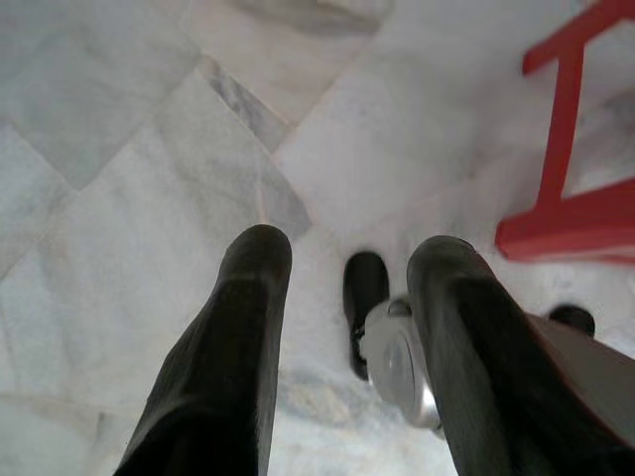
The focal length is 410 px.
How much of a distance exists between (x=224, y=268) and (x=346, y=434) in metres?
0.63

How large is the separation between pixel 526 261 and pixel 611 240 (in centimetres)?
21.5

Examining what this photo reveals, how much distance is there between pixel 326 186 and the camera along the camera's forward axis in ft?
2.13

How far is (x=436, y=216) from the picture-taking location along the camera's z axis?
0.64 metres

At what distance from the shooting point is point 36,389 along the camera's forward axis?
26.58 inches

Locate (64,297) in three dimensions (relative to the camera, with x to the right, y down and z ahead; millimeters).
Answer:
(-432, 108, 677)

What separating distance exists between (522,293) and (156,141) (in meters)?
0.64

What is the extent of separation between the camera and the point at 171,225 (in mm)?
666

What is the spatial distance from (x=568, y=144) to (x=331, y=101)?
0.35 meters

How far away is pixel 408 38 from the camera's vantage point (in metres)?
0.65

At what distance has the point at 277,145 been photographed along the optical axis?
0.66m

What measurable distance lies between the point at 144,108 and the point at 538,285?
704mm

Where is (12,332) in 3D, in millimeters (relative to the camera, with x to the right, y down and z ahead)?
(-525, 168, 682)

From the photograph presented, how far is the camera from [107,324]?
26.34 inches

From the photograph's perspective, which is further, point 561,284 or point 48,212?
point 48,212

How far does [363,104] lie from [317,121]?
0.258 feet

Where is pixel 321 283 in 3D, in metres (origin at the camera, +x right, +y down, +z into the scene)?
(0.003, 0.077, 0.642)

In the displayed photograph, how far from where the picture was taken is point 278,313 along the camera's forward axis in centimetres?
8.8

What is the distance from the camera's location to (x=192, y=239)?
26.07 inches
